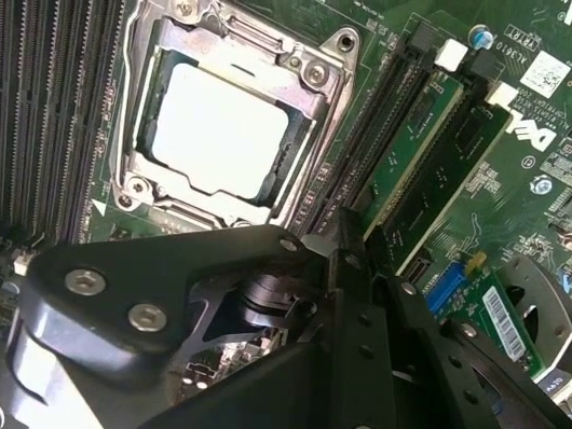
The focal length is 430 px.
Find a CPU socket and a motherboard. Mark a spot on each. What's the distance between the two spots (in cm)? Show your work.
CPU socket: at (240, 102), depth: about 14.9 cm
Motherboard: at (491, 132), depth: about 13.2 cm
Offset across the image: about 8.2 cm
Depth offset = 14.9 - 13.2 = 1.7 cm
Straight-line distance = sqrt(offset across the image^2 + depth offset^2) = sqrt(8.2^2 + 1.7^2) = 8.4 cm
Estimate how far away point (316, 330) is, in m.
0.098
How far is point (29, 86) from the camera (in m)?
0.154
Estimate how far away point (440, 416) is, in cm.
8.2
